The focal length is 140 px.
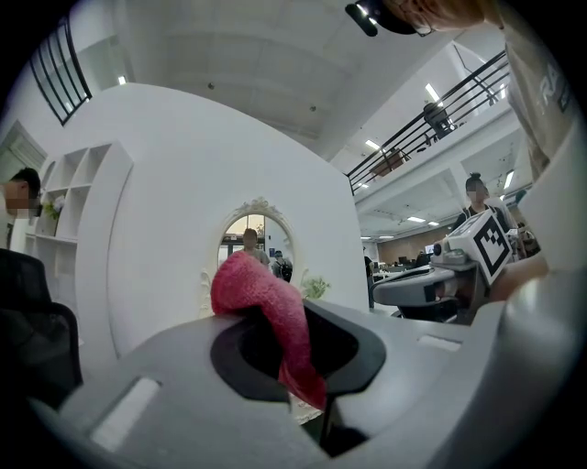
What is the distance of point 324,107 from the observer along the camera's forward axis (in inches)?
142.23

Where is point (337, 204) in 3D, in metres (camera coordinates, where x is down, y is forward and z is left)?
(-0.269, 1.300, -0.428)

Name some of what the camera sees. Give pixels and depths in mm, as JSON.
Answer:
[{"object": "cloth", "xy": [269, 310], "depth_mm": 77}]

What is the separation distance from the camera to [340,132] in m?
4.147

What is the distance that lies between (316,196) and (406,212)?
487.0 centimetres

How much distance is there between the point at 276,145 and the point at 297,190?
52.3 cm

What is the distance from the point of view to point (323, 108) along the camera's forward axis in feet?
11.960

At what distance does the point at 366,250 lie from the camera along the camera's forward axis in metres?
6.051

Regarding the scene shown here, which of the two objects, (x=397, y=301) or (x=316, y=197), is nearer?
(x=397, y=301)

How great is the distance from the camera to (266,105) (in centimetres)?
357.2

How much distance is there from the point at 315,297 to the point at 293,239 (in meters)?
0.425

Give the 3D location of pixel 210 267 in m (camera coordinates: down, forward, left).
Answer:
(0.213, 0.738, 0.489)

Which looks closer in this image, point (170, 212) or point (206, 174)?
point (170, 212)

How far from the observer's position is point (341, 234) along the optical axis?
3.999 feet

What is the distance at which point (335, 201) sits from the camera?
4.279ft

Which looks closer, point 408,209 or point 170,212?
point 170,212

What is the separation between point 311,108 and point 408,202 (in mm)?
4315

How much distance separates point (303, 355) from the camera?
0.265 ft
